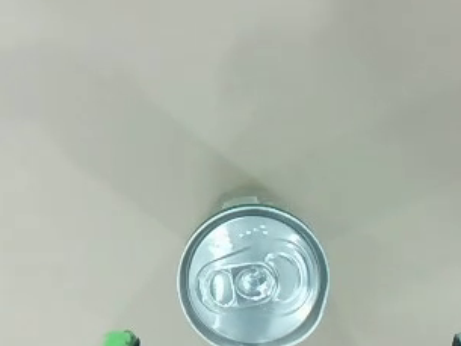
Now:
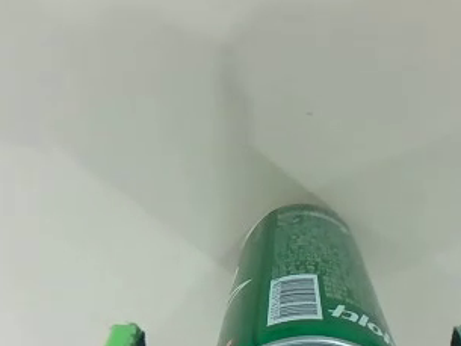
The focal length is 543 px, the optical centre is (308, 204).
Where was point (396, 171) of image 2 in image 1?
[317, 157]
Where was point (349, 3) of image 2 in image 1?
[274, 31]
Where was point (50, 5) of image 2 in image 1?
[49, 36]
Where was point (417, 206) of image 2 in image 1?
[336, 184]
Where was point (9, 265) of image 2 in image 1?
[7, 248]
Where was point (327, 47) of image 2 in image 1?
[258, 64]
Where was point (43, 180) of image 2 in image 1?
[39, 174]
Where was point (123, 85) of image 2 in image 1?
[105, 97]
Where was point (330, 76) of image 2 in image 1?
[261, 86]
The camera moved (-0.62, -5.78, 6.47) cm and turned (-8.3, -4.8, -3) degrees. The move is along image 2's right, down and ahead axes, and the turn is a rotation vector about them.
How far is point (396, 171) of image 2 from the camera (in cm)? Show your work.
Same point in image 1: (317, 157)
Lens distortion: small
With the camera's turn undone = (317, 157) rotated by (8.3, 4.8, 3) degrees = (368, 77)
Parallax in y = 77 − 171 = -94 px
Pixels from centre = 77 − 204 = -127 px
Depth = (focal length × move down − pixels from centre × move ahead) ÷ parallax = (543 × (-5.78) − (-127) × 6.47) ÷ (-94) = (-3138.54 − (-821.69)) ÷ (-94) = -2316.85 ÷ (-94) = 24.6 cm
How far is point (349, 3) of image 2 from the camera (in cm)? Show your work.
Same point in image 1: (274, 31)
Lens distortion: too large to triangulate
Estimated depth ≈ 22.8 cm
